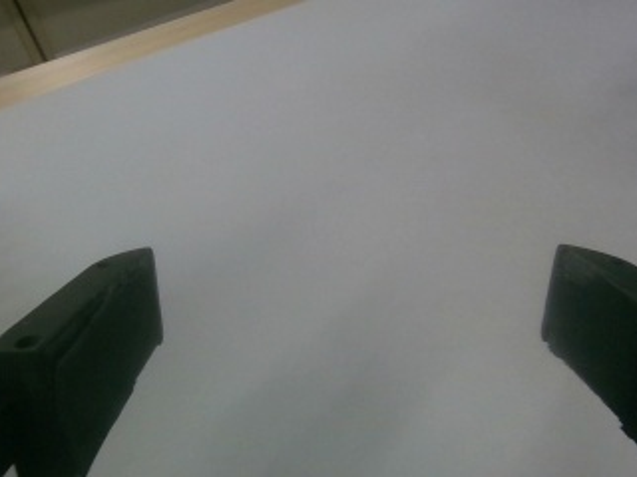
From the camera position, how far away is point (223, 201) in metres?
0.250

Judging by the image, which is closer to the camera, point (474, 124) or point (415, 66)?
point (474, 124)

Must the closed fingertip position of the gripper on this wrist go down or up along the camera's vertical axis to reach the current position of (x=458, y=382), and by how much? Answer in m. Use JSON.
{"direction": "down", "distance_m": 0.052}

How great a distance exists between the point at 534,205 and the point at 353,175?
0.345ft

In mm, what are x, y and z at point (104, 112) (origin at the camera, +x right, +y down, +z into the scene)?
(-157, -93, 311)

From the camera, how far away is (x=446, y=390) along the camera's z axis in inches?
6.99

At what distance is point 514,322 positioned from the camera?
0.651ft

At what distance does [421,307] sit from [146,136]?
214mm

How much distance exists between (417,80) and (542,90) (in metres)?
0.094

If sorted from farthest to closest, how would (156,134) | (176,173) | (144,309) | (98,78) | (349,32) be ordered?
1. (349,32)
2. (98,78)
3. (156,134)
4. (176,173)
5. (144,309)

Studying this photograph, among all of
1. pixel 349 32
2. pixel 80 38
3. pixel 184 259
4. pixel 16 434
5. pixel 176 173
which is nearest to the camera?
pixel 16 434

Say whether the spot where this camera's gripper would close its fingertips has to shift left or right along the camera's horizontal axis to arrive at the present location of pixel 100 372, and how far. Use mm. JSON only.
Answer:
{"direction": "left", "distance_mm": 43}

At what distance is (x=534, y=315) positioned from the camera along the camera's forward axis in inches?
7.91

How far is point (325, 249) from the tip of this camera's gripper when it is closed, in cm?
11.3

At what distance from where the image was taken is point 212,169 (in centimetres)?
26.9

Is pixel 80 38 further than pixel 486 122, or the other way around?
pixel 80 38

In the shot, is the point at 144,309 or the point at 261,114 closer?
the point at 144,309

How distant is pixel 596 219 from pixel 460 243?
0.081 meters

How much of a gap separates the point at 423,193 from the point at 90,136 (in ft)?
0.739

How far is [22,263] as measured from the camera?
0.723ft

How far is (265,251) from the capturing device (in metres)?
0.226

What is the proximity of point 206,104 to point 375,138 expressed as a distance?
12.8 centimetres

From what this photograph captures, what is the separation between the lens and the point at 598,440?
166mm

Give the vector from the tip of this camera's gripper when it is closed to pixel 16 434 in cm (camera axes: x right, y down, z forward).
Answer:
(-5.0, 2.0, -5.4)

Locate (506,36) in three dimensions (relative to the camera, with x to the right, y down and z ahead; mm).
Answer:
(169, -182, 390)

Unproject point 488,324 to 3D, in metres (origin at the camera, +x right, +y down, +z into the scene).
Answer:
(0.077, 0.039, 0.197)

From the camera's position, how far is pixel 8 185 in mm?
259
